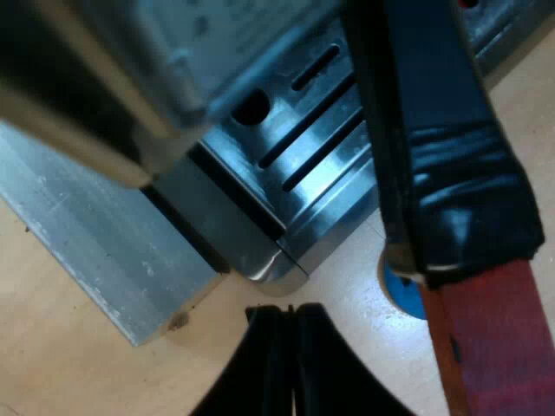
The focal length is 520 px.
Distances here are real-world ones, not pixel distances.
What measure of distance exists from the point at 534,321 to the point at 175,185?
181 millimetres

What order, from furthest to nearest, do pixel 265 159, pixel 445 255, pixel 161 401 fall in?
1. pixel 161 401
2. pixel 265 159
3. pixel 445 255

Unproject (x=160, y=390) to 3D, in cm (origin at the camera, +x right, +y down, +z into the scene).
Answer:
(-6.8, 9.3, 29.2)

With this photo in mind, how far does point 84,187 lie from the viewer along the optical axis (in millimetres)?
250

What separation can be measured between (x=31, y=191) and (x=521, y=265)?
223mm

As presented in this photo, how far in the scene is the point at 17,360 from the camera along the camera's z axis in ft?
0.97

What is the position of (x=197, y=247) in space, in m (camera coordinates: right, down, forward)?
(-0.043, 0.013, 0.256)

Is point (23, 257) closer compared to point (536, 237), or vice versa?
point (536, 237)

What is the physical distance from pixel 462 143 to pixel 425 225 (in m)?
0.02

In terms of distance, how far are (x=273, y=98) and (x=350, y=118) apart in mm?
37

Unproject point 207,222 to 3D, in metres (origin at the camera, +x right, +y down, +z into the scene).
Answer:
(-0.036, 0.000, 0.247)

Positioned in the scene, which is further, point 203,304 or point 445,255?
point 203,304

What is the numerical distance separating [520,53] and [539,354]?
0.20m

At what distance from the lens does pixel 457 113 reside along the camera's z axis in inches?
4.04

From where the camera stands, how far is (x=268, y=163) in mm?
245

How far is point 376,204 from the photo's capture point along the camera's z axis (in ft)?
0.88

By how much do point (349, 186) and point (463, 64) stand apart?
0.462ft

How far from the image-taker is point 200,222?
248mm

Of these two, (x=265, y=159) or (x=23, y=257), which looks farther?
(x=23, y=257)

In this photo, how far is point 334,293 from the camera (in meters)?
0.29

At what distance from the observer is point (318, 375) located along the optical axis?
0.08 meters

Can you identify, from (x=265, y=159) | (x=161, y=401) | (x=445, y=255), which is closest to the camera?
(x=445, y=255)

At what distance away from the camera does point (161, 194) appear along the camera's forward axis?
0.823ft
